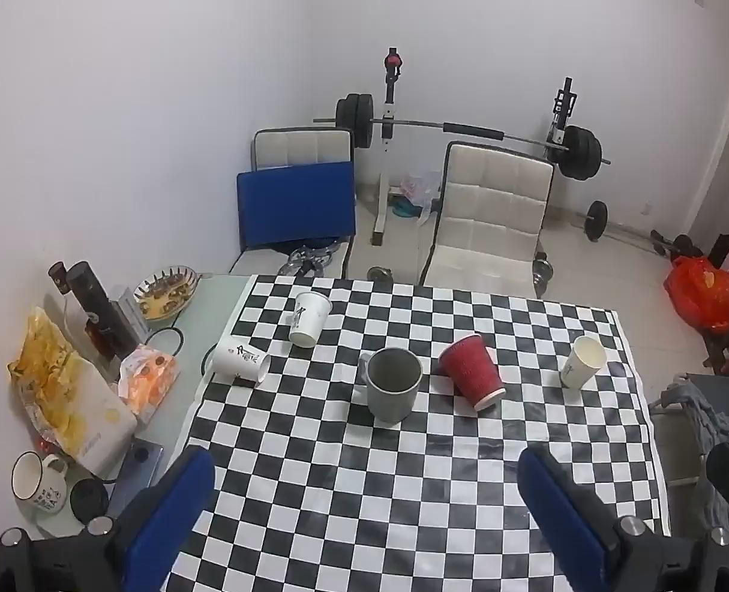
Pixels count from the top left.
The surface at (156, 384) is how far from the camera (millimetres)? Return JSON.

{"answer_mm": 572}

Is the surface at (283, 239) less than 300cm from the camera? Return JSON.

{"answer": true}

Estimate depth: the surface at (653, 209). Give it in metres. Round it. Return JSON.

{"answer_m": 2.20}

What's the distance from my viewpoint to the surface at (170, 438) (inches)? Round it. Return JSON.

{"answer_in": 21}

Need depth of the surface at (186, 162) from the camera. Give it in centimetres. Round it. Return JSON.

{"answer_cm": 93}

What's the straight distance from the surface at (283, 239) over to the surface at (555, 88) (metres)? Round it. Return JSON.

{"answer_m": 1.88}

